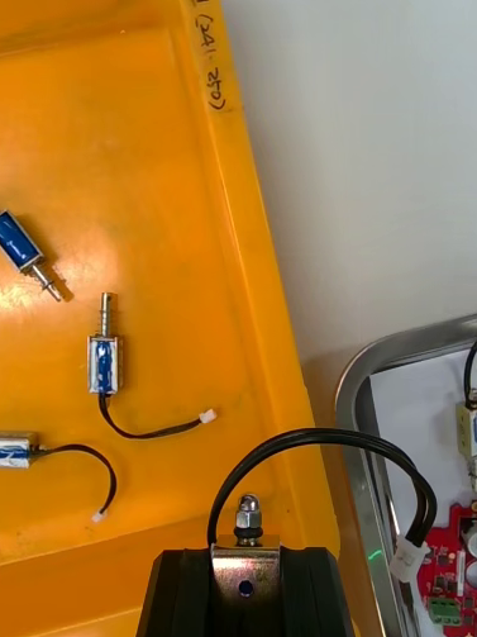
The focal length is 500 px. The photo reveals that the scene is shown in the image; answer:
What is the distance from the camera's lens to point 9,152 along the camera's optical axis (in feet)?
0.871

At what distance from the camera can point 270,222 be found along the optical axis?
0.275m

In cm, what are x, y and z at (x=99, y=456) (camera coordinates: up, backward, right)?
(-7.5, -26.8, -7.5)

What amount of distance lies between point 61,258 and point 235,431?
134 mm

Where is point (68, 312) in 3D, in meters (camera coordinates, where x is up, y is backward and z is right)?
(0.003, -0.271, -0.092)

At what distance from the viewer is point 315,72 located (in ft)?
0.896

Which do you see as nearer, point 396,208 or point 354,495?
point 354,495

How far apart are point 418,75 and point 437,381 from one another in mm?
172

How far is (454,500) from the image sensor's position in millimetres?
286

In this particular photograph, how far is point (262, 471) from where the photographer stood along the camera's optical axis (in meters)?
0.282

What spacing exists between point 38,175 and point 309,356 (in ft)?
0.578

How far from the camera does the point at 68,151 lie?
0.876 ft

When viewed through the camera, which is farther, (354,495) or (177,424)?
(177,424)

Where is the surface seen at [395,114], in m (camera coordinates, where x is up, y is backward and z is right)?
(0.113, -0.276, 0.087)

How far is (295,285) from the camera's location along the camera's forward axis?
0.278 meters

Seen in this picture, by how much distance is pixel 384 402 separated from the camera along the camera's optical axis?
281mm

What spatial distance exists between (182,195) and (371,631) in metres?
0.276

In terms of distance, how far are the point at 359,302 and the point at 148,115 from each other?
0.503 feet

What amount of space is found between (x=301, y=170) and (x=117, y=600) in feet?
0.771

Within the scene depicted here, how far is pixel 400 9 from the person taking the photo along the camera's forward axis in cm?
27.3
